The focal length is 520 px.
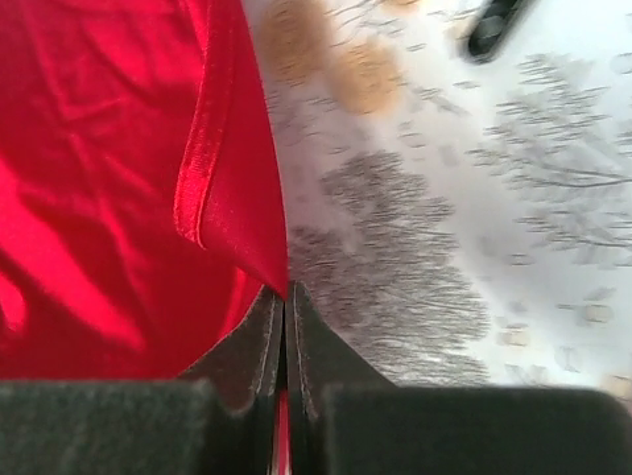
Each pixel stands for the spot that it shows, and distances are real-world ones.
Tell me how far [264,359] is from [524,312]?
135 millimetres

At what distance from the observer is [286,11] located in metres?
0.226

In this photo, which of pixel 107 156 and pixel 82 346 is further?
pixel 82 346

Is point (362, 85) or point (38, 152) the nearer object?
point (362, 85)

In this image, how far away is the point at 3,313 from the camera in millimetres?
366

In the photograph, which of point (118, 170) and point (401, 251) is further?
point (118, 170)

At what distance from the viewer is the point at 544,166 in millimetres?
184

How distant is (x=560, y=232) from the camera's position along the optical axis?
184mm

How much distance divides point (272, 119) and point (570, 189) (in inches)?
5.04

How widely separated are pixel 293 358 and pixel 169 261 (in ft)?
0.676

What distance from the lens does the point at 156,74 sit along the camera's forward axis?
27.2 centimetres

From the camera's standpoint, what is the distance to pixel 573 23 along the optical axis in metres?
0.172

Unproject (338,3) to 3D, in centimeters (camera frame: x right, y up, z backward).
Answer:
(0.9, 9.7, -21.3)

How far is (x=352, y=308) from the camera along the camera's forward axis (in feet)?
0.760

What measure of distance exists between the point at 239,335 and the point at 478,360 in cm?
13.4

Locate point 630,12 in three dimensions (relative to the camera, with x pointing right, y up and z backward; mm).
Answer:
(98, 70, -164)

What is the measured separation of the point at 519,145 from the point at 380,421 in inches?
6.84

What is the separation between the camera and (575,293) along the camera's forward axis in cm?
18.4

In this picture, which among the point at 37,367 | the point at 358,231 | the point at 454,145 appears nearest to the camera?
the point at 454,145

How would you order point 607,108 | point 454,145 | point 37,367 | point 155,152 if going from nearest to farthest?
point 607,108 < point 454,145 < point 155,152 < point 37,367

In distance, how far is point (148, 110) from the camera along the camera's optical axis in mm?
278

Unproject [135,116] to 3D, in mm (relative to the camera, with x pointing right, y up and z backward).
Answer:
(-101, 67, -283)

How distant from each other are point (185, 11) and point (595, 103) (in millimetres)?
190
